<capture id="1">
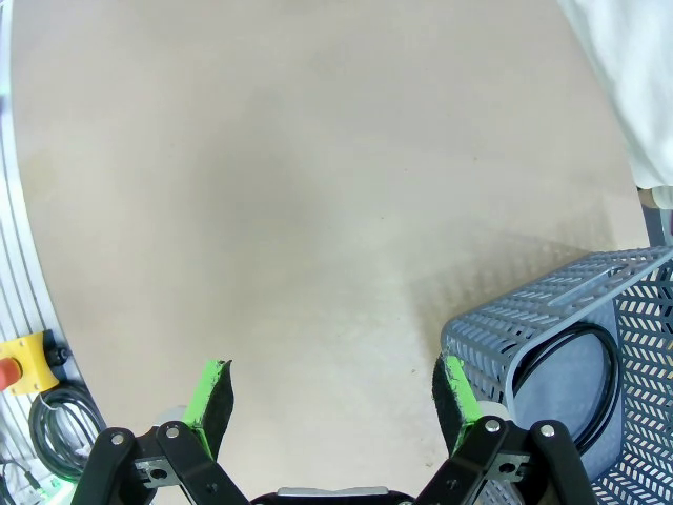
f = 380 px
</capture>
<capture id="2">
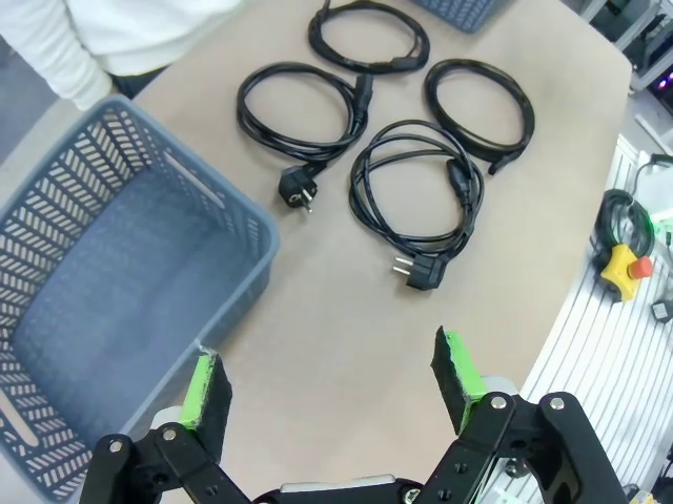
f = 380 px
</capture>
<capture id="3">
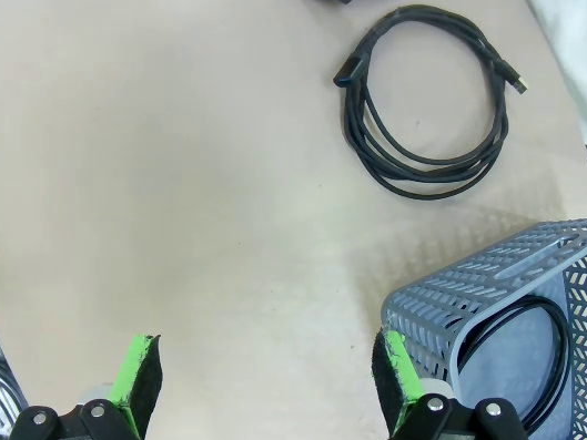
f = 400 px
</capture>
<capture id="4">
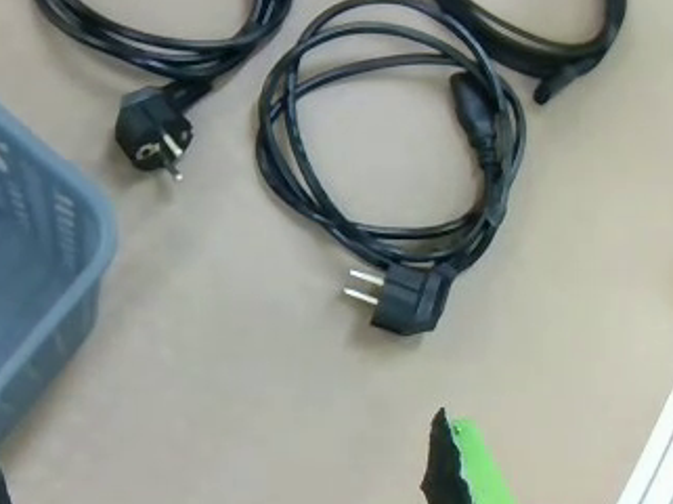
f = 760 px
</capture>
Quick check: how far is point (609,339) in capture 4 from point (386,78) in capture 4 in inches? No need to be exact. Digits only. 8
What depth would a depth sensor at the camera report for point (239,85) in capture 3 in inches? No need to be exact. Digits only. 11
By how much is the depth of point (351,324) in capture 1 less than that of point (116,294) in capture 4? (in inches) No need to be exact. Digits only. 3
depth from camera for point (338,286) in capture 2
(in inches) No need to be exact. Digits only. 15
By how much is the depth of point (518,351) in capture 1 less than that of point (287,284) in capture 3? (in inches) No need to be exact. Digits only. 4
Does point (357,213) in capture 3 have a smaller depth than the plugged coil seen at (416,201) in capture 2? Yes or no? Yes.
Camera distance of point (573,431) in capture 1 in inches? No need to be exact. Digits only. 13
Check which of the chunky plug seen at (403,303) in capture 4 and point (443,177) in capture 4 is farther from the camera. point (443,177) in capture 4
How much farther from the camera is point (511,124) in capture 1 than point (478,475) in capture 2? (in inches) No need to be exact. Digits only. 9
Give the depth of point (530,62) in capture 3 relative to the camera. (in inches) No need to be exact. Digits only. 13
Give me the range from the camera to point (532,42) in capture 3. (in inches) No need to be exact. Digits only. 13
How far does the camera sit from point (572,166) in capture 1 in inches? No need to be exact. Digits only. 13
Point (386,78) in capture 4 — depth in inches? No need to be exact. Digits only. 18
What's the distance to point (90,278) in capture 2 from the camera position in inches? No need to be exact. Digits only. 14
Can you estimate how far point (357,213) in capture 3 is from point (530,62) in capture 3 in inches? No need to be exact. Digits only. 10
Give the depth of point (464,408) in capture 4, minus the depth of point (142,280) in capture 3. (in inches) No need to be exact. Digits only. 5
